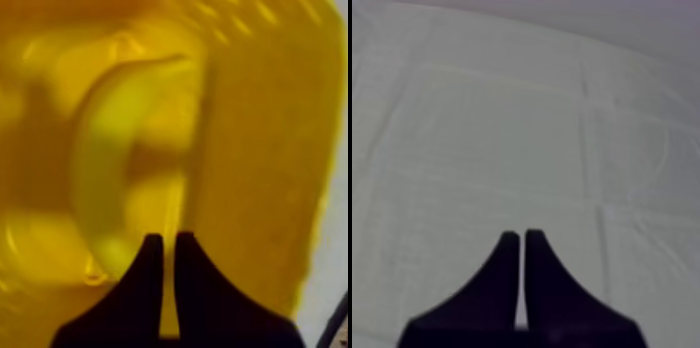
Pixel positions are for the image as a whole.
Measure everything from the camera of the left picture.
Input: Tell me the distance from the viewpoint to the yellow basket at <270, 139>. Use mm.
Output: Around 175 millimeters.
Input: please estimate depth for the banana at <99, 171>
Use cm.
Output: It's roughly 22.4 centimeters from the lens.
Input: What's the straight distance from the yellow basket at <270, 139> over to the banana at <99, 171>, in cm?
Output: Close to 10.9 centimeters.
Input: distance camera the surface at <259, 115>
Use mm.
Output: Roughly 183 millimeters.
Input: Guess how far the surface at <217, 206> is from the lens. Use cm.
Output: I'd estimate 21.5 centimeters.
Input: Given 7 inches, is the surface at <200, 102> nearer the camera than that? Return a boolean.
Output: false
